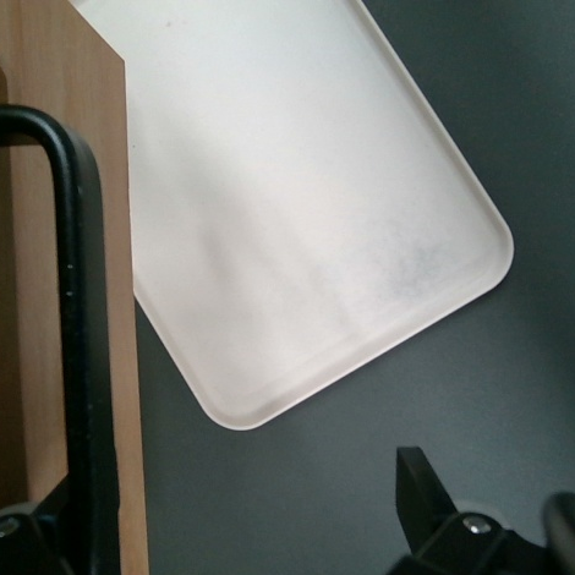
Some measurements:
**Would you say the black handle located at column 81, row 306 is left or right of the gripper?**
Confirmed: left.

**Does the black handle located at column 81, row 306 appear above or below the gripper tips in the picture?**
In the picture, the black handle located at column 81, row 306 is above the gripper tips.

